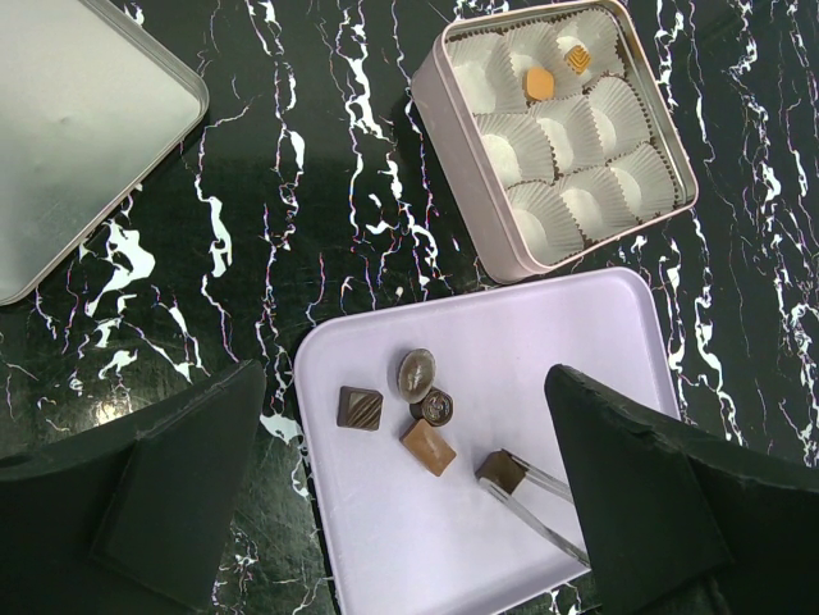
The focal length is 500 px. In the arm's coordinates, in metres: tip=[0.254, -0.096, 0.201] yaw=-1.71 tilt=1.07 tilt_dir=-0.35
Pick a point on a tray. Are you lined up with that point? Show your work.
Tray: at (422, 543)
Where the gripper would land, going straight down: (305, 386)
Offset right in the picture ≈ 0.084 m
Offset up in the picture ≈ -0.105 m
Picture right, in the arm's axes = (cos(yaw), sin(yaw)) = (cos(-1.71), sin(-1.71)) = (-0.139, -0.990)
Picture up, in the arm's axes = (-sin(yaw), cos(yaw)) = (0.990, -0.139)
Move = offset right * picture right + offset up * picture up = 0.084 * (-0.139, -0.990) + (-0.105) * (0.990, -0.139) = (-0.116, -0.069) m
New position = tip + move = (0.254, -0.096) + (-0.116, -0.069) = (0.138, -0.165) m
Distance to move = sqrt((-0.116)^2 + (-0.069)^2) = 0.135 m
Lined up (within 0.02 m)? 0.135 >= 0.02, so no
